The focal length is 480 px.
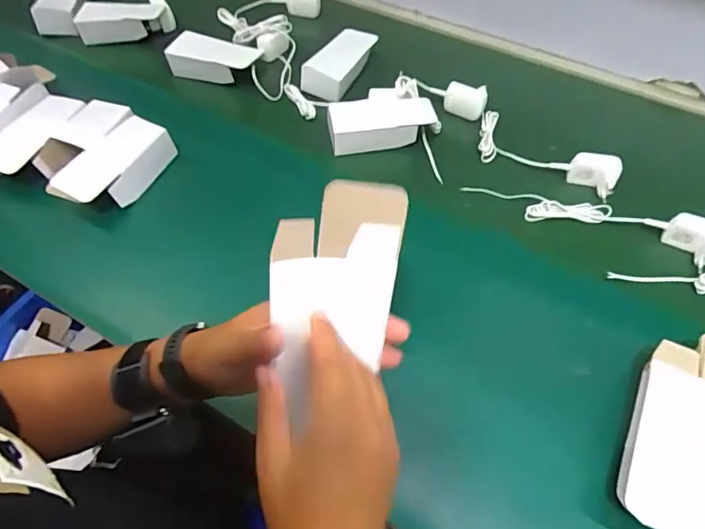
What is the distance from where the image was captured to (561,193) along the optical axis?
65.1 cm

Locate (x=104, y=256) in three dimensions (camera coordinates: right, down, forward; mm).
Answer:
(-322, -10, 619)

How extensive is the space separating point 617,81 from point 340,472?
78.7 centimetres

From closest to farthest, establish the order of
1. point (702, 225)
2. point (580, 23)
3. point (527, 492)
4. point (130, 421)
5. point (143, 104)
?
point (130, 421) < point (527, 492) < point (702, 225) < point (143, 104) < point (580, 23)

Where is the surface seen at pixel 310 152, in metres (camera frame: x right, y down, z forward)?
(-0.060, -0.161, 0.682)

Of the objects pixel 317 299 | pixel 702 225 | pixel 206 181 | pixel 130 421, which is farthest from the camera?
pixel 206 181

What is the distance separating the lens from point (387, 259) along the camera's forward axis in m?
0.35

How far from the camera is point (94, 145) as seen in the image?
2.142ft

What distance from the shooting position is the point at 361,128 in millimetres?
654

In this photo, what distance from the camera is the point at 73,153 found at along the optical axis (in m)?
0.64

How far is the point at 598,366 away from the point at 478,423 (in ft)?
0.45

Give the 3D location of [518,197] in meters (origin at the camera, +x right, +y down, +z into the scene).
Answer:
(0.220, -0.088, 0.632)

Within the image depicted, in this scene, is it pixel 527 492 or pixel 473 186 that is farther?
pixel 473 186

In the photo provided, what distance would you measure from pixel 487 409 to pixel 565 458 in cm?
8.1

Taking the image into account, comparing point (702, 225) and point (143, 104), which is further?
point (143, 104)

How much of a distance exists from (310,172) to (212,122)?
8.08 inches

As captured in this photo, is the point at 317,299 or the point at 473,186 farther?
the point at 473,186

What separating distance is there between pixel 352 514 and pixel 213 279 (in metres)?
0.43

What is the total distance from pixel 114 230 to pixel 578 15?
92.6 cm

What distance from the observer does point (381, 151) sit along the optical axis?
2.187ft

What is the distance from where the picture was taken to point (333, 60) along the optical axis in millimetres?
749

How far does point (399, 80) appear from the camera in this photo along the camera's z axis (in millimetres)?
705

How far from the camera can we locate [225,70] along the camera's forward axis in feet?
2.40
